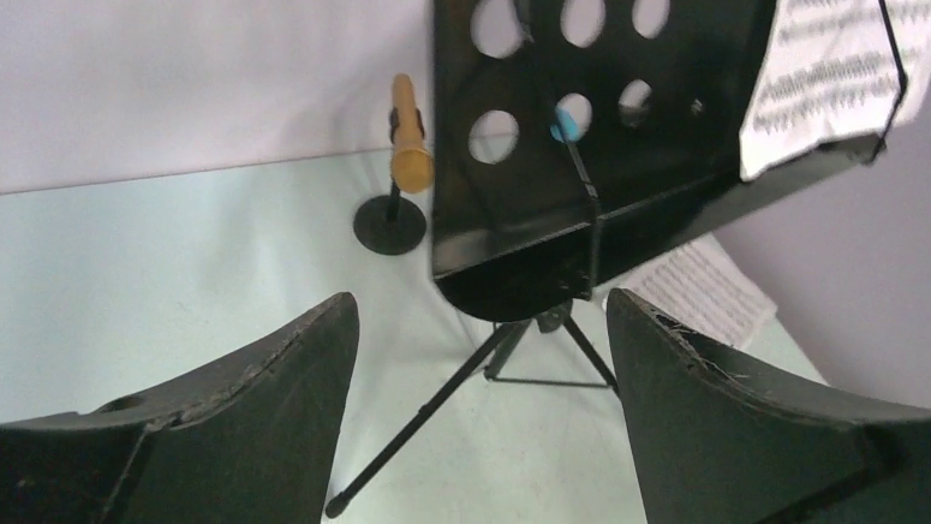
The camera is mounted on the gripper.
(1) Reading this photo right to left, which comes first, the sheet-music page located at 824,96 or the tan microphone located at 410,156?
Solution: The sheet-music page.
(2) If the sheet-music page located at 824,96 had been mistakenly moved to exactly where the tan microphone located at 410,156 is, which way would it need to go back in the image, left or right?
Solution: Right.
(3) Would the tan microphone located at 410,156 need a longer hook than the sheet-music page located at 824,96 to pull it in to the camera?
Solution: Yes.
